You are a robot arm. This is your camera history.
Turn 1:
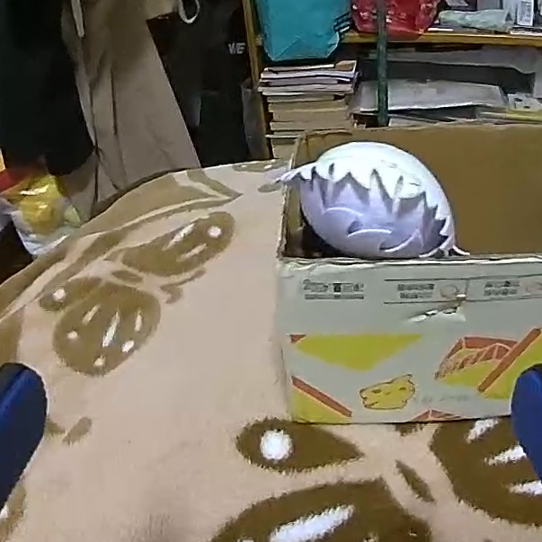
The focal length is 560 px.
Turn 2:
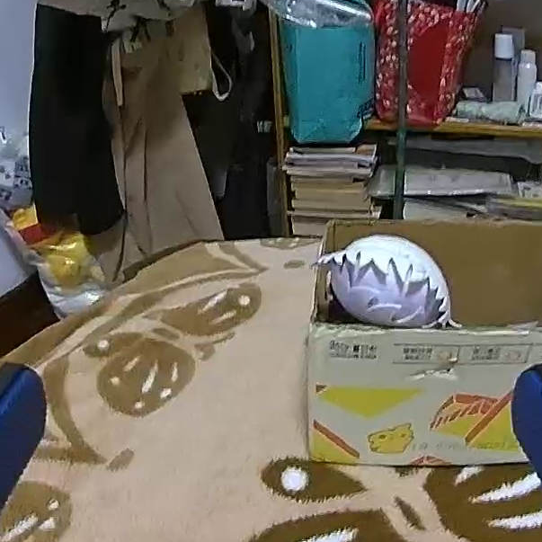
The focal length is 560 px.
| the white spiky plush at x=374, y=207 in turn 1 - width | 59 mm. |
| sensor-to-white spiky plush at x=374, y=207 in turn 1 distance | 207 mm. |
